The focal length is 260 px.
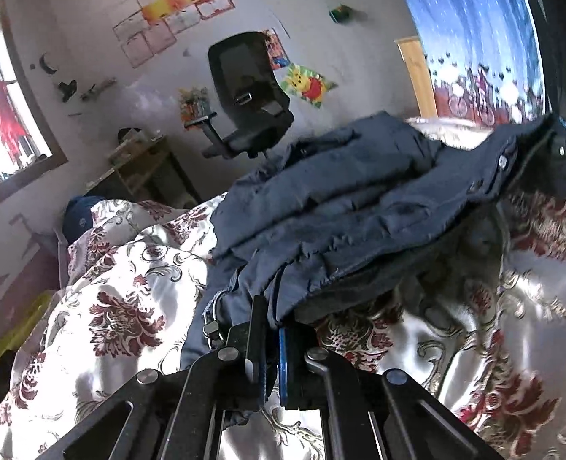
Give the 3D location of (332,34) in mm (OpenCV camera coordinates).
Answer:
(441, -1634, 1674)

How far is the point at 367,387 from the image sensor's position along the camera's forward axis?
2.58 inches

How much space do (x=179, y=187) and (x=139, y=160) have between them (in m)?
0.791

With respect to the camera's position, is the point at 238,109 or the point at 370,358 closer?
the point at 370,358

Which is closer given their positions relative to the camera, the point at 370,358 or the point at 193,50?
the point at 370,358

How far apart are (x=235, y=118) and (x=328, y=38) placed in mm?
1378

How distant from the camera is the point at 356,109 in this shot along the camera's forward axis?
79.99 inches

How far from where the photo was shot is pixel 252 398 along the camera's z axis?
0.063 meters

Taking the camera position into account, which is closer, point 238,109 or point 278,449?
point 278,449

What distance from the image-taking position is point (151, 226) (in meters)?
0.658

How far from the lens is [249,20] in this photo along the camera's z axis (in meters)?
1.510

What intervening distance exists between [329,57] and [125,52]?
165.2 centimetres

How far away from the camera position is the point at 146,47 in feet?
4.637

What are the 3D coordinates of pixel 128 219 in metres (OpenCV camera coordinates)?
(-0.466, -0.034, 0.676)

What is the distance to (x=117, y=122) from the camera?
1.617m

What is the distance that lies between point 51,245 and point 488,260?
1265mm

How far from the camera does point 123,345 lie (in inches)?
10.96

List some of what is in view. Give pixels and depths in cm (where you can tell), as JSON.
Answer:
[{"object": "white quilt", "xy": [118, 288], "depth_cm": 38.4}, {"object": "dark blue jacket", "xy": [343, 200]}]
